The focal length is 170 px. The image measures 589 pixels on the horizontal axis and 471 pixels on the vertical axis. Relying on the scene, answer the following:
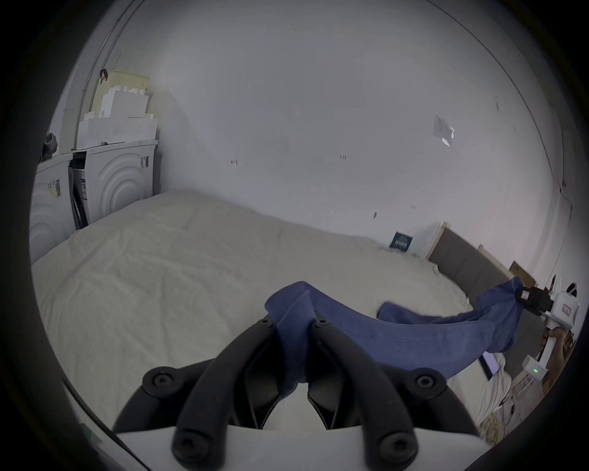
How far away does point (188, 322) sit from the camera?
1.075 ft

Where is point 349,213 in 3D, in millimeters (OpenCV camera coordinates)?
(362, -147, 1108)

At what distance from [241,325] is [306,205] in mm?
857

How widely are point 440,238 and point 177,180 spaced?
203.8 centimetres

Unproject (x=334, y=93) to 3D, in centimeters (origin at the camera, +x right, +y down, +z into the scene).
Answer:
(23.8, -85.4, 79.3)

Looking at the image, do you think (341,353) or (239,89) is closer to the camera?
(341,353)

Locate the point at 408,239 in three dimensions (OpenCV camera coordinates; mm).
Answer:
(878, 23, 1166)

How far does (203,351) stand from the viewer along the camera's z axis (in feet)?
0.929

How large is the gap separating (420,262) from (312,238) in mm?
810

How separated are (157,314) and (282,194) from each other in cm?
92.7

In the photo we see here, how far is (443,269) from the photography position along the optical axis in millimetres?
918

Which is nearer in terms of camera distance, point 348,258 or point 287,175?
point 348,258

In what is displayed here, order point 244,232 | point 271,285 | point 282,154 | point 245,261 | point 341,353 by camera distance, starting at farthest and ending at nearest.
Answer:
point 282,154 > point 244,232 > point 245,261 > point 271,285 > point 341,353

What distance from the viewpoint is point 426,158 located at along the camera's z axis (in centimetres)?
90.5

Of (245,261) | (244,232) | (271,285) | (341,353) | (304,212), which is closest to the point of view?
(341,353)

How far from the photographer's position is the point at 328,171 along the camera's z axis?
1.006 meters

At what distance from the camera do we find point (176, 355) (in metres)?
0.249

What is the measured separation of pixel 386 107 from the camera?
0.796 metres

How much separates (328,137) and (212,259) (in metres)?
0.905

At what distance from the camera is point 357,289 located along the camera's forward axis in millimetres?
617

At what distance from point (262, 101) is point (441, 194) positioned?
141.6cm

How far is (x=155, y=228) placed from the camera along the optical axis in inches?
22.57

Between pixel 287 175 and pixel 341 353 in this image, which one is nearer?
pixel 341 353
